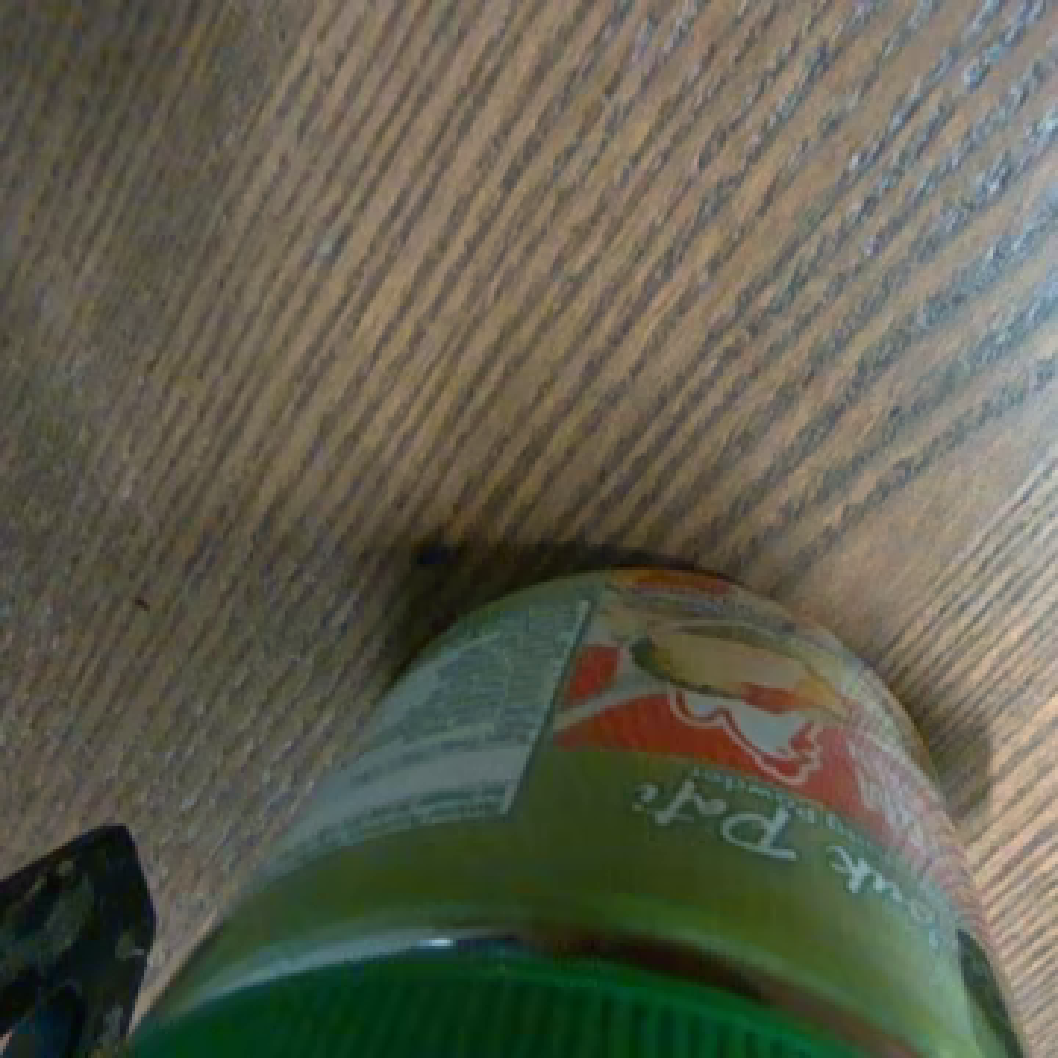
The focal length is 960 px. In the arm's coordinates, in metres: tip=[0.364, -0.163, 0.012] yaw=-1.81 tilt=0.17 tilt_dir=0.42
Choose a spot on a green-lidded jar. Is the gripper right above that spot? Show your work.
Green-lidded jar: pixel (618, 862)
Going straight down, the gripper lands at: (656, 761)
Error right in the picture ≈ 0.002 m
Error up in the picture ≈ 0.022 m (as if seen from straight overhead; perspective puts the point's pixel below the landing spot)
Picture right, in the arm's axes = (cos(yaw), sin(yaw)) = (cos(-1.81), sin(-1.81)) = (-0.237, -0.972)
Picture up, in the arm's axes = (-sin(yaw), cos(yaw)) = (0.972, -0.237)
Move = error right · picture right + error up · picture up = 0.002 · (-0.237, -0.972) + 0.022 · (0.972, -0.237) = (0.021, -0.007) m
Target = tip + move = (0.364, -0.163) + (0.021, -0.007) = (0.385, -0.170) m
Distance to move = √(0.021² + (-0.007)²) = 0.022 m
Lined up (within 0.02 m)? 0.022 ≥ 0.02, so no
